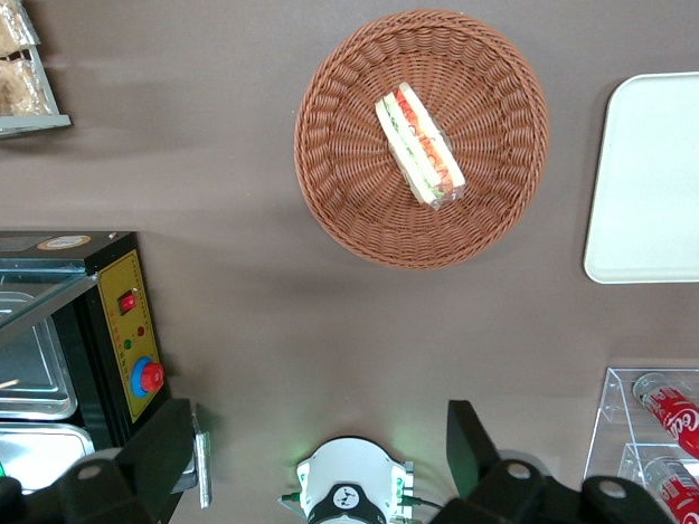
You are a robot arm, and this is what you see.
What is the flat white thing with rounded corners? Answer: It is a tray.
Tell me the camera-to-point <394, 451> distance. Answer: about 73.7 centimeters
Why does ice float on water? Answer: Ice is less dense than liquid water.
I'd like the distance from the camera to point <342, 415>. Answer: about 71.6 centimeters
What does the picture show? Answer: A robot's view of a grey surface with a wicker basket, a white tray, a black machine with a yellow panel, and a clear holder of red cans.
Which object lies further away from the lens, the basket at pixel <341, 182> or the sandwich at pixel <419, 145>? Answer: the basket
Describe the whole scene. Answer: A grey surface holds a round woven basket with a wrapped sandwich in it, and a white tray lies to its right. A black machine with a yellow control panel is at the left, below a rack of wrapped food. Black gripper parts and a white device are at the bottom, with red drink cans in a clear holder at the lower right.
